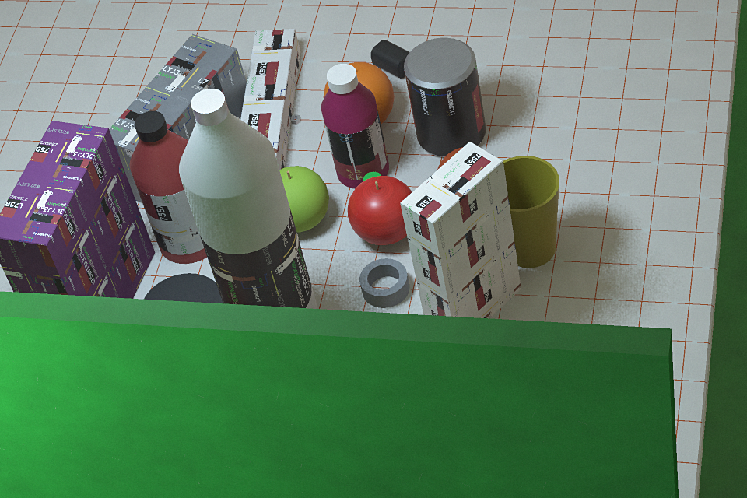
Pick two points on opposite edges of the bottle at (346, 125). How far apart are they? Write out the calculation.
Physical size ≈ 5.5 cm
Edge pixels: (326, 131), (379, 118)
Apparent size = √((379 − 326)² + (131 − 118)²) = 55 px
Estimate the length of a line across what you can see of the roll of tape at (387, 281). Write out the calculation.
Physical size ≈ 4.7 cm
Edge pixels: (361, 289), (407, 277)
Apparent size = √((407 − 361)² + (289 − 277)²) = 48 px
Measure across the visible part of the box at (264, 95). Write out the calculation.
Physical size ≈ 5.4 cm
Edge pixels: (245, 93), (293, 100)
Apparent size = √((293 − 245)² + (100 − 93)²) = 49 px
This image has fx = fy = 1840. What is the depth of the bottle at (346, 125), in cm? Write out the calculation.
Depth = focal length × physical size / apparent size = 1840 × 5.5 / 55 = 184.0 cm
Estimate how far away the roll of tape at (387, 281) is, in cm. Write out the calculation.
Depth = focal length × physical size / apparent size = 1840 × 4.7 / 48 = 180.2 cm
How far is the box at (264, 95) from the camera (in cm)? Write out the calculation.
Depth = focal length × physical size / apparent size = 1840 × 5.4 / 49 = 202.8 cm
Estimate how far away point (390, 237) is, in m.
1.840
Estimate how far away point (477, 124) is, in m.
1.917
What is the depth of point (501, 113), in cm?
196.8
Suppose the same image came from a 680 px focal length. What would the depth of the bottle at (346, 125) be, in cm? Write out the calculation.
Depth = focal length × physical size / apparent size = 680 × 5.5 / 55 = 68.0 cm
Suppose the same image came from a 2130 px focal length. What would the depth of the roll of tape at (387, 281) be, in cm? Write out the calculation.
Depth = focal length × physical size / apparent size = 2130 × 4.7 / 48 = 208.6 cm
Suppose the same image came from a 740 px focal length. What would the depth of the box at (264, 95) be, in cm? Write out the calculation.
Depth = focal length × physical size / apparent size = 740 × 5.4 / 49 = 81.6 cm
